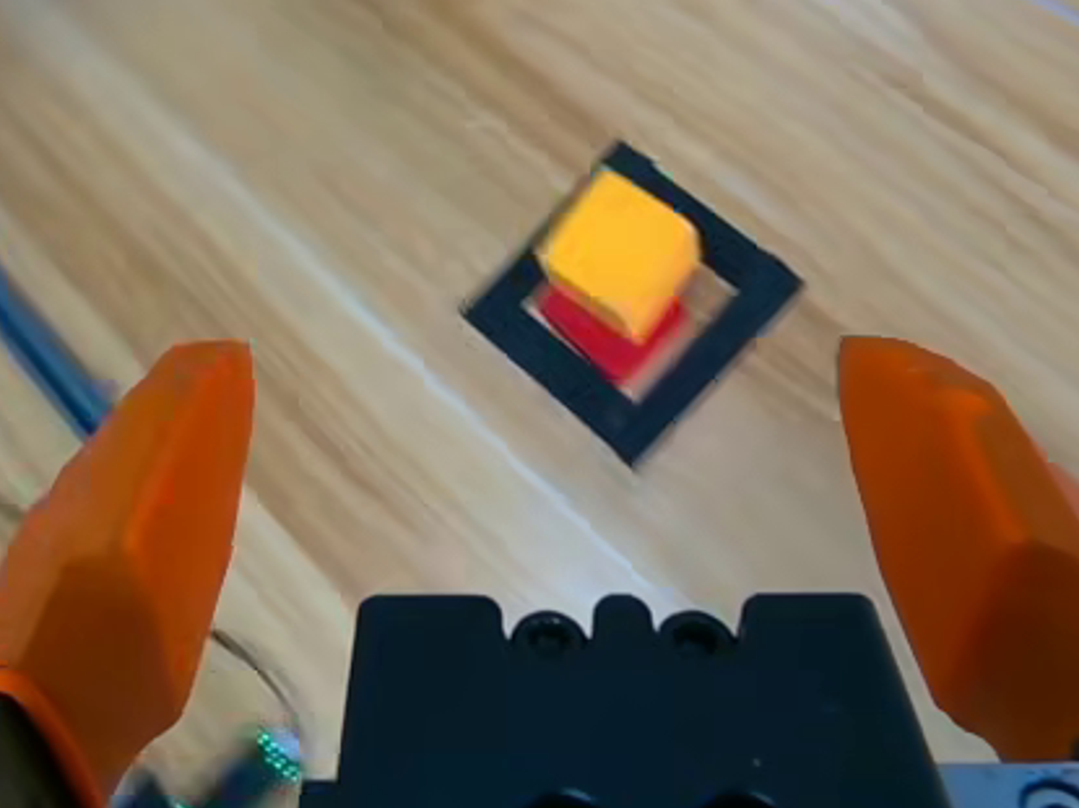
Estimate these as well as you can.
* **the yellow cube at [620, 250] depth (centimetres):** 34.8
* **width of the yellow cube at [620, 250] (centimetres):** 4.9
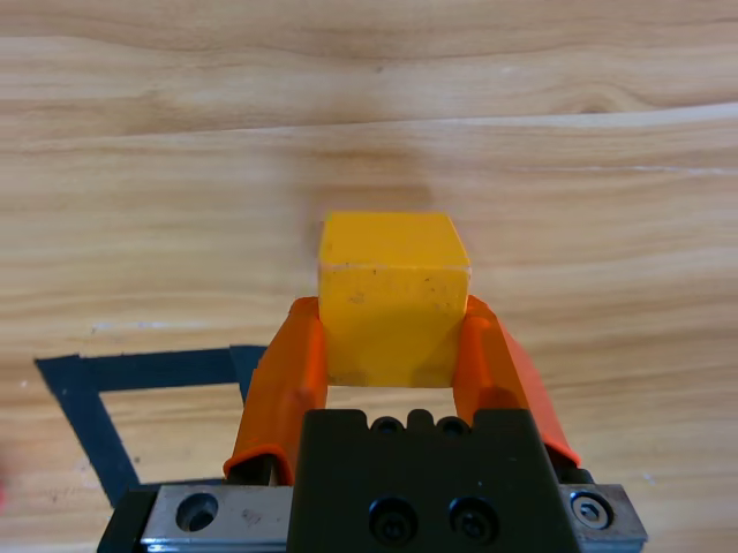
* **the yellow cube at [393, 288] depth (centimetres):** 12.3
